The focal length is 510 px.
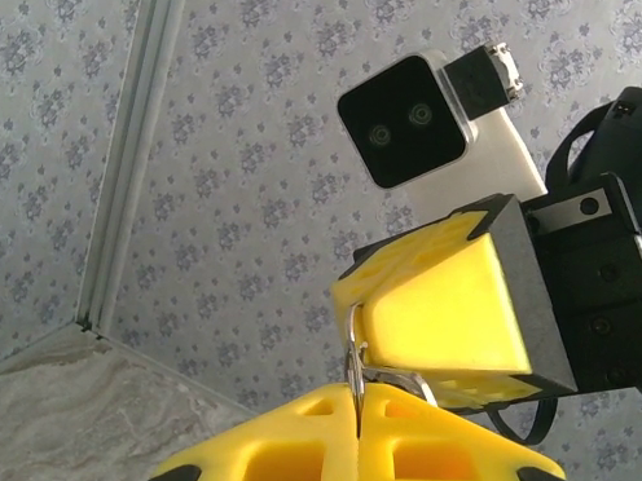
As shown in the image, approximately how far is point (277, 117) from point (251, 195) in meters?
0.124

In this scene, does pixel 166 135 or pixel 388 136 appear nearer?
pixel 388 136

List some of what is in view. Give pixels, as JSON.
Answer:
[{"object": "thin metal ring", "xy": [356, 360]}]

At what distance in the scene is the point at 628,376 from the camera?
0.148 m

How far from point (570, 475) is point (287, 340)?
46.1 centimetres

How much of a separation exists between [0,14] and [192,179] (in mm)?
322

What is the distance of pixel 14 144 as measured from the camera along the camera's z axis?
23.98 inches

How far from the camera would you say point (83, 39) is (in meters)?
0.633

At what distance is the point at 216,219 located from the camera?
0.791 m

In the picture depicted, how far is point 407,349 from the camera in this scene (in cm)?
11.3

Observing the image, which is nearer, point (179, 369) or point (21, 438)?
point (21, 438)

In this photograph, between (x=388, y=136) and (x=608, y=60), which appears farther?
(x=608, y=60)

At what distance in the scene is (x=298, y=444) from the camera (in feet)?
0.238

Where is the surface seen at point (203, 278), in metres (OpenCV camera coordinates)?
(-0.187, 0.061, 0.827)

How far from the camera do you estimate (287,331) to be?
0.807 meters

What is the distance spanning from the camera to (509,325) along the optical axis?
118 millimetres

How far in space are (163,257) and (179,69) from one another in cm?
29.9

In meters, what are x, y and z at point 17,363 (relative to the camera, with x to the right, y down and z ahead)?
(-0.425, 0.173, 0.736)
